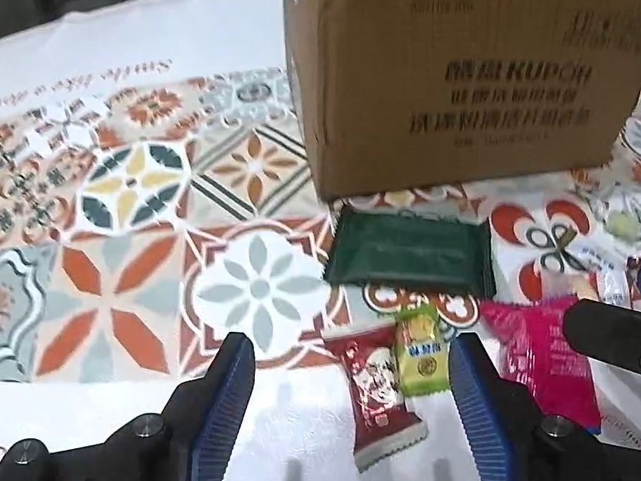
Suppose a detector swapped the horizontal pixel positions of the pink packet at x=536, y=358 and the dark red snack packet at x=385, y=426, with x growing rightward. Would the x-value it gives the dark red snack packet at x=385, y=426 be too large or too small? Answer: too large
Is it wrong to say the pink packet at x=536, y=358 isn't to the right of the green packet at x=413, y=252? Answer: yes
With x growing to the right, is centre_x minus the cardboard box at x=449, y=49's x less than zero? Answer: yes
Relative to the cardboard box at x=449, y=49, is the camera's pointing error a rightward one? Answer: no
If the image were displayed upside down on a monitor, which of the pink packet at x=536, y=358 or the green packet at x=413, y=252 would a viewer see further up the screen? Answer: the pink packet
